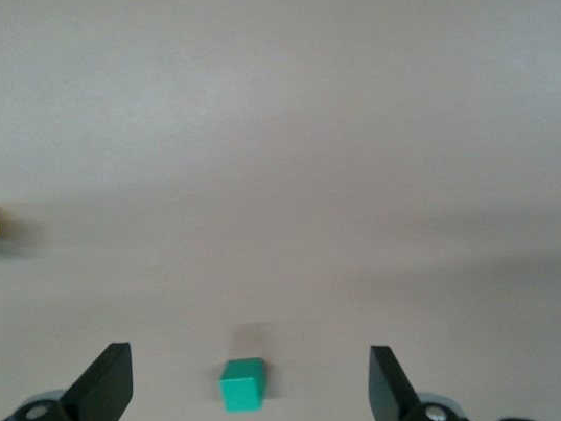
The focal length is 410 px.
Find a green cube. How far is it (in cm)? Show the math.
Location: (242, 378)
Opposite edges: (219, 384), (264, 384)
Apparent size = 264 - 219 = 45 px
True size ≈ 6.2 cm
Depth = focal length * true size / apparent size = 410 * 6.2 / 45 = 56.5 cm
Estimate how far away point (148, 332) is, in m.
0.584
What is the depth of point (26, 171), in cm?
55.8
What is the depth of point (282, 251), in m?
0.542
